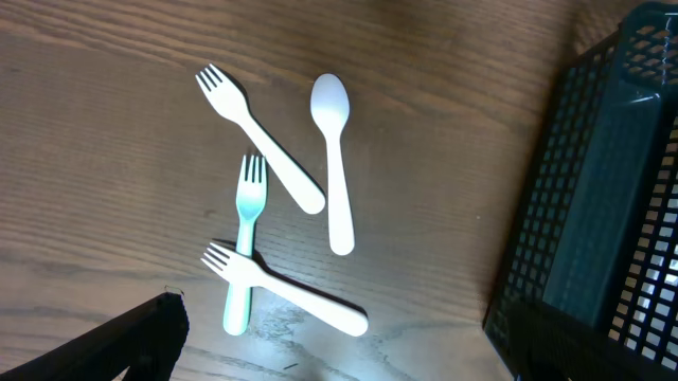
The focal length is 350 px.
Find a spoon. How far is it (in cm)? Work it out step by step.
Location: (331, 109)
Endpoints: (328, 74), (335, 252)
Span in the image = √((335 − 328)² + (252 − 74)²) = 178 px
Physical span ≈ 15.8 cm
Depth = focal length × physical span ÷ span in the image = 350 × 15.8 ÷ 178 = 31.1 cm
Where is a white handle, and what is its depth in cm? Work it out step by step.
Location: (344, 318)
Endpoints: (265, 278), (365, 328)
Span in the image = √((365 − 265)² + (328 − 278)²) = 112 px
Physical span ≈ 10.2 cm
Depth = focal length × physical span ÷ span in the image = 350 × 10.2 ÷ 112 = 31.9 cm
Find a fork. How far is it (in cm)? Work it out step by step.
Location: (225, 95)
Endpoints: (202, 71), (321, 209)
Span in the image = √((321 − 202)² + (209 − 71)²) = 182 px
Physical span ≈ 16.0 cm
Depth = focal length × physical span ÷ span in the image = 350 × 16.0 ÷ 182 = 30.8 cm
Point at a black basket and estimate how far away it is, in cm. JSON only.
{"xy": [589, 262], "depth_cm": 31.8}
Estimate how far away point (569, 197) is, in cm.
24.3
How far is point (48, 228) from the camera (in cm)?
30.2
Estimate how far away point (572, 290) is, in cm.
31.8
